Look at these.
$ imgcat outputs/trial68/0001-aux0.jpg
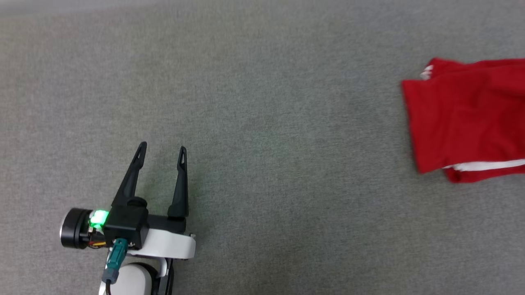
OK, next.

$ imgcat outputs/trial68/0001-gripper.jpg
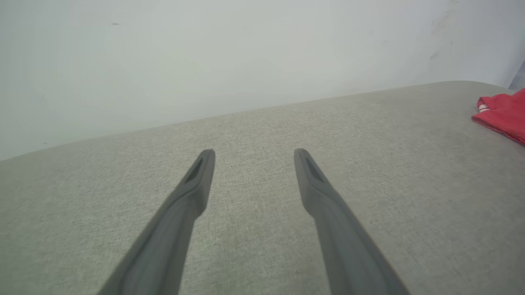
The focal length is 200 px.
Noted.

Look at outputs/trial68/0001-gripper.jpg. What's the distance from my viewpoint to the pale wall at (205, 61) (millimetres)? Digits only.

465

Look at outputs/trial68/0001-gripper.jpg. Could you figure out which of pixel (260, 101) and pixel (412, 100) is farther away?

pixel (260, 101)

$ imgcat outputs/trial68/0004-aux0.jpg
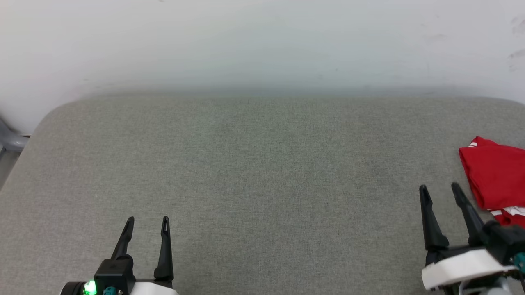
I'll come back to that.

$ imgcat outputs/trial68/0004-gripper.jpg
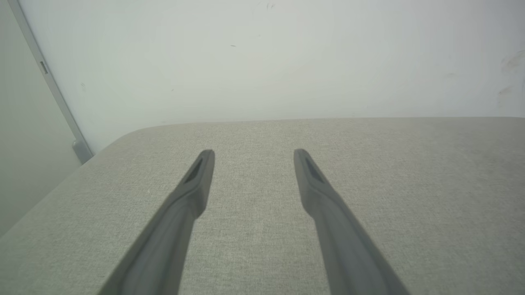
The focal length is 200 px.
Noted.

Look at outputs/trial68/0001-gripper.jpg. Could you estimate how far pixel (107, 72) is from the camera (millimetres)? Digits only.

429

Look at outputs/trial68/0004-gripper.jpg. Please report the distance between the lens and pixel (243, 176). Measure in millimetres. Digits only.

302

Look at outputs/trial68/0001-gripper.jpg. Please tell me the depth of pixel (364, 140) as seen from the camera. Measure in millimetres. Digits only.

258

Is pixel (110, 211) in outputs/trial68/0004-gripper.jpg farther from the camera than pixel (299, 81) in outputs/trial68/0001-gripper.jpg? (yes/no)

No.

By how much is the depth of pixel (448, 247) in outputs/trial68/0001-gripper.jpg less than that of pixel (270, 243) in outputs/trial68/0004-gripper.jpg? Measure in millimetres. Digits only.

70

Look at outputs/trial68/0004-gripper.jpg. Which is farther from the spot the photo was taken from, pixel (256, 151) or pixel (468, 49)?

pixel (468, 49)

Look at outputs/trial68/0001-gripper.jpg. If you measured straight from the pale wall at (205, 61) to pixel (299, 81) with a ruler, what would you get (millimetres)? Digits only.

250

